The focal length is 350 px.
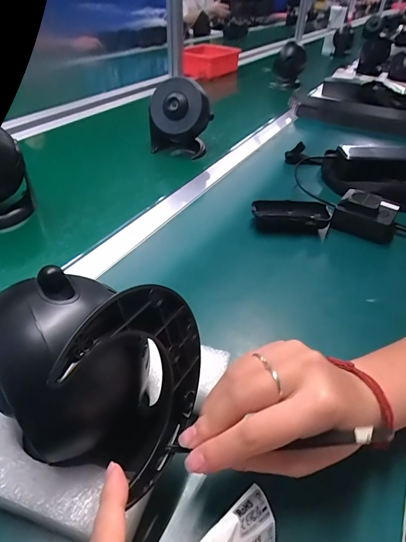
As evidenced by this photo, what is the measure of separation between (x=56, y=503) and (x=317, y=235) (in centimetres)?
42.8

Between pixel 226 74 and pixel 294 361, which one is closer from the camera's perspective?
pixel 294 361

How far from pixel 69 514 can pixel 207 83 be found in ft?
4.69

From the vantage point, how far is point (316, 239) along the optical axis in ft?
1.62

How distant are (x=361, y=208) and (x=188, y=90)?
38.0 centimetres

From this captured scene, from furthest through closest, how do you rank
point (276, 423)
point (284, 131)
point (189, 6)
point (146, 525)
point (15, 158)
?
point (189, 6) → point (284, 131) → point (15, 158) → point (146, 525) → point (276, 423)

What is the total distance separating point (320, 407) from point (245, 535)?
83 mm

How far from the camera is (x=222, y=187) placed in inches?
24.42

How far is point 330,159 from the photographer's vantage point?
60.6cm

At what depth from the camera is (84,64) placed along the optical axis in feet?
4.27

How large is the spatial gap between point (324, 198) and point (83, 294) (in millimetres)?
492

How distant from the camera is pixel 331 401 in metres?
0.19

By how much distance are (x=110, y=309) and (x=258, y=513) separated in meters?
0.15

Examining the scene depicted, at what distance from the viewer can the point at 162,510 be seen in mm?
254

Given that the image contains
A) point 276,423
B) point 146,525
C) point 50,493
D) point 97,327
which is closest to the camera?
point 97,327

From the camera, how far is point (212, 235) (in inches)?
21.39

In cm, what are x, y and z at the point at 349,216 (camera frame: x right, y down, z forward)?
(20.5, -7.7, 48.4)

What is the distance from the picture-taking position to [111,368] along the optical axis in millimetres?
221

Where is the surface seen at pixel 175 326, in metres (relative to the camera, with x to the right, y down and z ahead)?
(-0.017, 0.035, 0.221)

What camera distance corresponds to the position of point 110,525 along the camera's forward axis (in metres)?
0.16

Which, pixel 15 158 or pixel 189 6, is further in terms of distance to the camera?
pixel 189 6

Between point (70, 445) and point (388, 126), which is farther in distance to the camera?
point (388, 126)

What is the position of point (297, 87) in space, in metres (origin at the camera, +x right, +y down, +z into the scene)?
(0.310, -0.604, 1.143)
